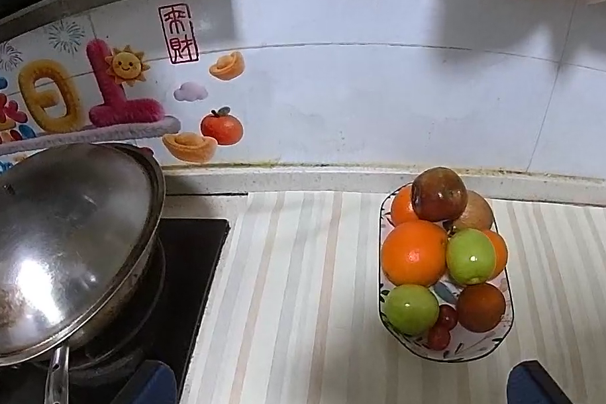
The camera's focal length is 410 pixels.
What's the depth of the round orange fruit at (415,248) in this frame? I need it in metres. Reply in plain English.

The range from the camera to the round orange fruit at (415,248) is 0.437 metres.

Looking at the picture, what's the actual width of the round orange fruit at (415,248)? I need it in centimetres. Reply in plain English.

Measured across, the round orange fruit at (415,248) comes to 7.2 centimetres.

